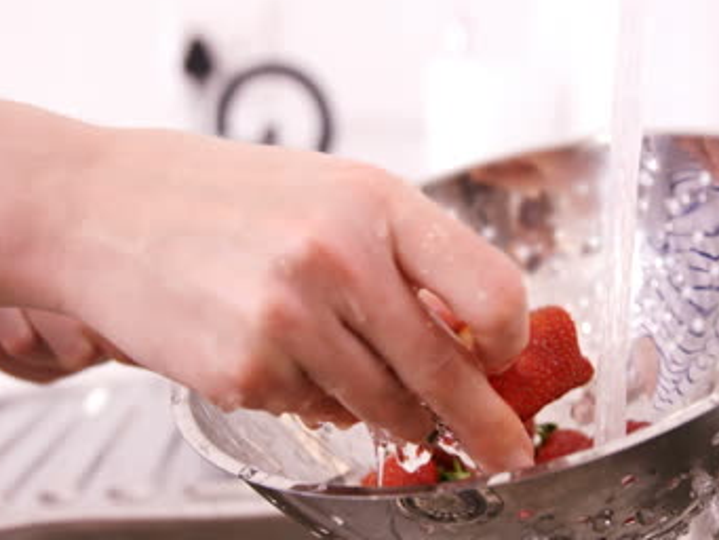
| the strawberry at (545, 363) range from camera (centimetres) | 42.6 |
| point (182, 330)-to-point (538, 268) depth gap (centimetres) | 21.8 |
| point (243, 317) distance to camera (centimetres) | 34.2 |
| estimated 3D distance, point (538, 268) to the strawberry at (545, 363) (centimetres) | 14.8 |
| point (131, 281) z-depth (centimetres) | 35.9 |
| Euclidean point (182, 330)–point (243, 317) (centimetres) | 1.9 |
